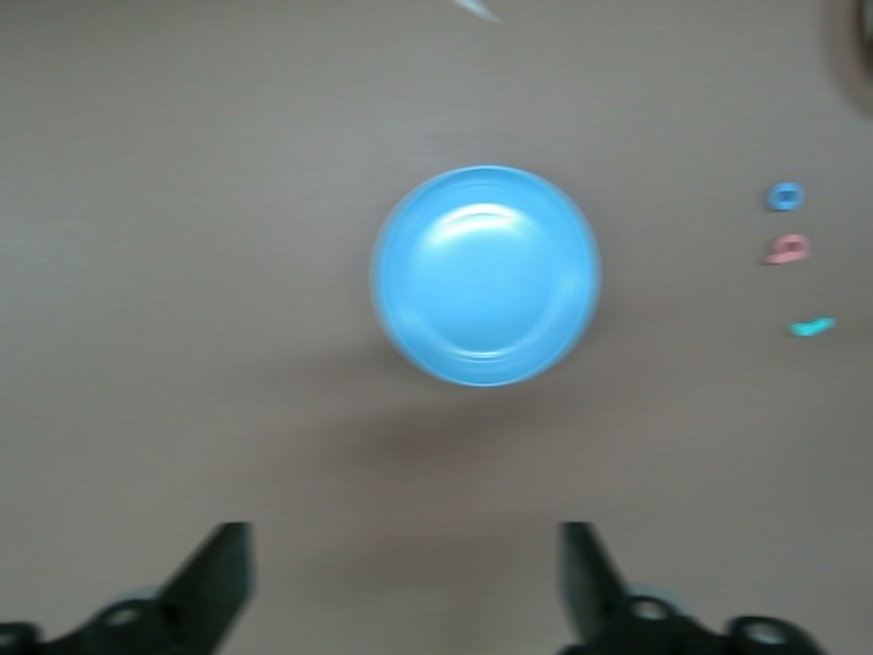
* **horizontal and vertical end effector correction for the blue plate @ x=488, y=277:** Right 0.05 m / up 0.08 m
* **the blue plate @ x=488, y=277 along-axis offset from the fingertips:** 0.33 m
